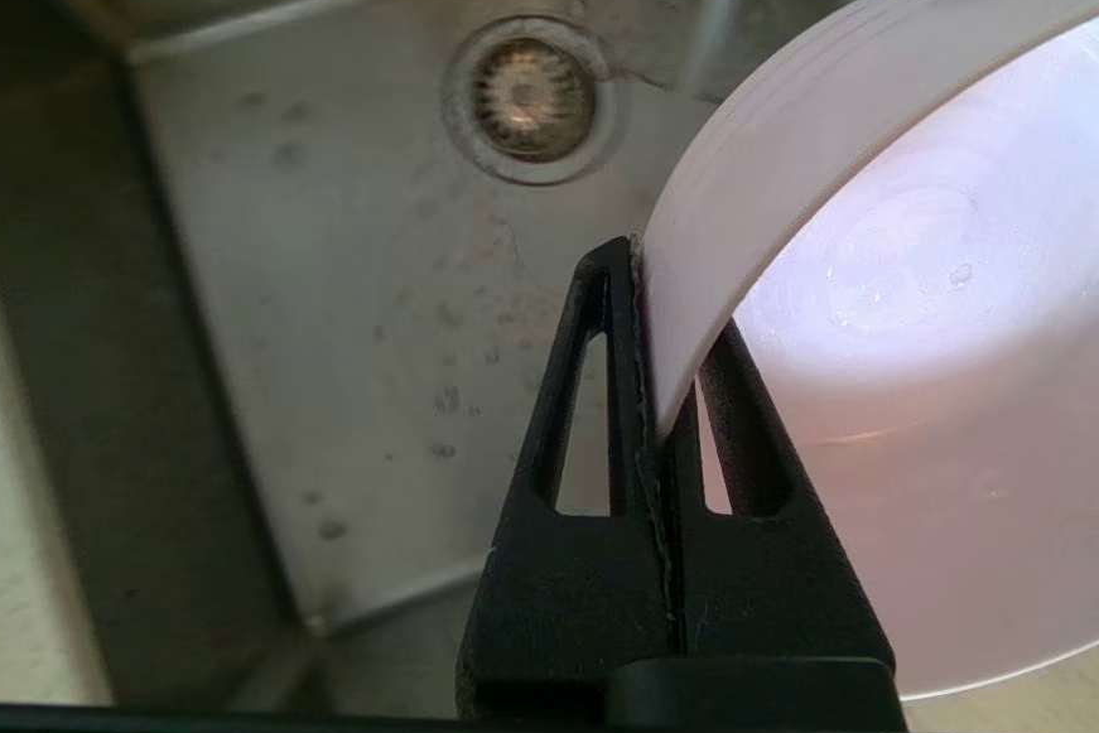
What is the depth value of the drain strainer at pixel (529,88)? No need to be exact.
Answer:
Approximately 54 cm.
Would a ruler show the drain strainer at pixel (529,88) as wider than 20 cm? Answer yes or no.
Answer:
No.
